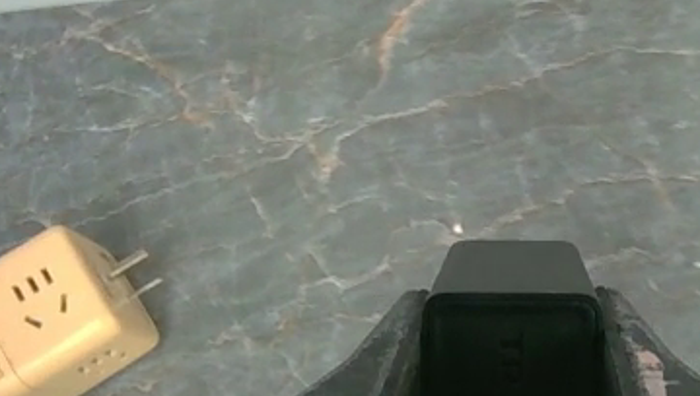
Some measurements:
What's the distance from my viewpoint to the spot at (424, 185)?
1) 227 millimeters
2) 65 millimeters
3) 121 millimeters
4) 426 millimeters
4) 426 millimeters

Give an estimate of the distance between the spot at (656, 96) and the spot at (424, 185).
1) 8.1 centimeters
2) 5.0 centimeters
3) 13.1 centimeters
3) 13.1 centimeters

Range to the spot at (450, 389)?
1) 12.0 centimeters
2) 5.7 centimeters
1) 12.0 centimeters

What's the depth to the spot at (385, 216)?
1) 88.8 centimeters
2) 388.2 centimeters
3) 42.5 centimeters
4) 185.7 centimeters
3) 42.5 centimeters

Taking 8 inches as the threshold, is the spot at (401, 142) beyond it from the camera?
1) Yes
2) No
1) Yes

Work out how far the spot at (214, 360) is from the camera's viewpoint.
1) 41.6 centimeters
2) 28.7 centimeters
1) 41.6 centimeters

